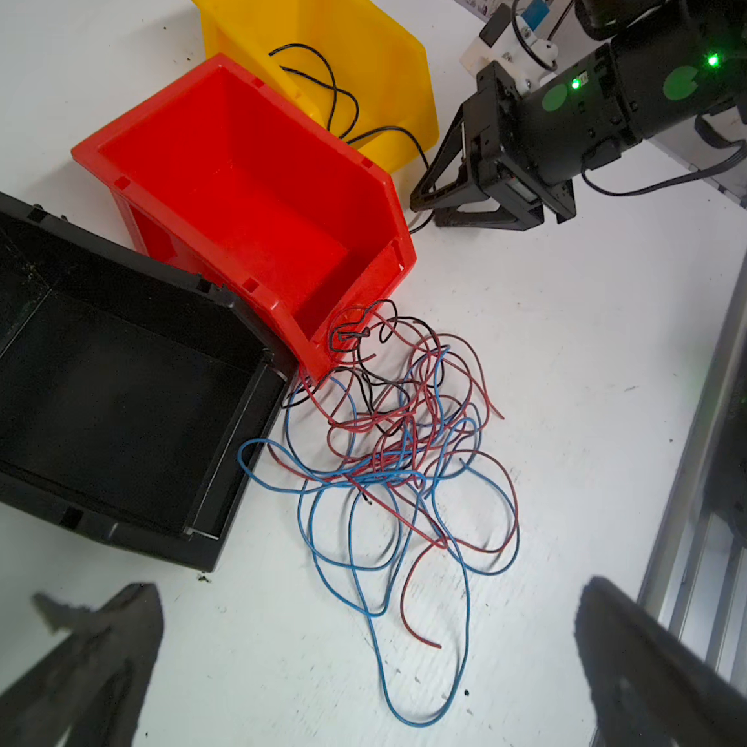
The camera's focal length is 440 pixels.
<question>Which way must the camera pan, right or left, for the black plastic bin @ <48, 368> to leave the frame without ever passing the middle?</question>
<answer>Right.</answer>
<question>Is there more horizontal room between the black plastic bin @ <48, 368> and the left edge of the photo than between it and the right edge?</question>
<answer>No.</answer>
